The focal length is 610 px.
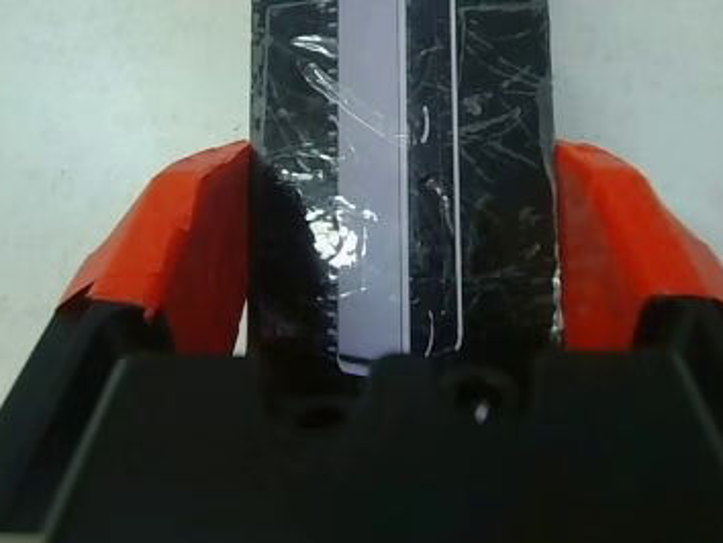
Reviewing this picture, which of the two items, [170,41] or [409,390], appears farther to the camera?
[170,41]

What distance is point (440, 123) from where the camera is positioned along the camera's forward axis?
11.3cm

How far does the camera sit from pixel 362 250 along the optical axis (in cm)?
11.4

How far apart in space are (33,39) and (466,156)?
4.63 inches

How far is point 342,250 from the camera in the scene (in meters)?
0.115

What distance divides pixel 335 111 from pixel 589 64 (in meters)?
0.085

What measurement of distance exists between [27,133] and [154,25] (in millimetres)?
41

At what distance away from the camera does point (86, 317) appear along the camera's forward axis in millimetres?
78

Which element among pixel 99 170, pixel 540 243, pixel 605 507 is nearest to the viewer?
pixel 605 507

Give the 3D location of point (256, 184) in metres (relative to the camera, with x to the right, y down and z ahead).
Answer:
(-0.020, -0.017, 0.119)

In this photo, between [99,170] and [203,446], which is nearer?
[203,446]

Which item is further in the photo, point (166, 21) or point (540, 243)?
point (166, 21)

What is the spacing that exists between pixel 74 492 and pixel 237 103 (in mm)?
118

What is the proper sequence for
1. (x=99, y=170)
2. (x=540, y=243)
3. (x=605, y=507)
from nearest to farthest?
(x=605, y=507) < (x=540, y=243) < (x=99, y=170)

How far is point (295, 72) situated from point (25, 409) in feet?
0.250

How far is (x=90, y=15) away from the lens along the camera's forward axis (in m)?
0.159

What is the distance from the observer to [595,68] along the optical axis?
160mm

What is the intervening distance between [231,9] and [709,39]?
13.4 cm

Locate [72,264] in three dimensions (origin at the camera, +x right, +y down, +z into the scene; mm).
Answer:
(-64, -2, 141)

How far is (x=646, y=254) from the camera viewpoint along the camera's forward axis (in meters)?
0.085

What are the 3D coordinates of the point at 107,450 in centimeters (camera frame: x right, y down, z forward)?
(-2.1, 1.5, 5.5)

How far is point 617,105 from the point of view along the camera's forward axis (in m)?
0.157

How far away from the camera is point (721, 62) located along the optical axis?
16.2cm
